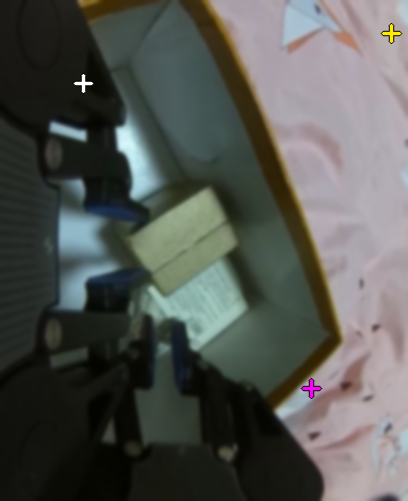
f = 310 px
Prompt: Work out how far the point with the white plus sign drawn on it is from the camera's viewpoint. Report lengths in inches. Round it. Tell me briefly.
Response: Somewhere near 3 in.

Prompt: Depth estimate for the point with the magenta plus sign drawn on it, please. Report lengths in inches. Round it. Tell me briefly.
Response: It's about 11 in away.

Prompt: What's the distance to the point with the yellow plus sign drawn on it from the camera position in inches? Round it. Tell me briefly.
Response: 11 in.

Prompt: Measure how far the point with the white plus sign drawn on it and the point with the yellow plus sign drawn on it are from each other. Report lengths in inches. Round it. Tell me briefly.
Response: approx 17 in

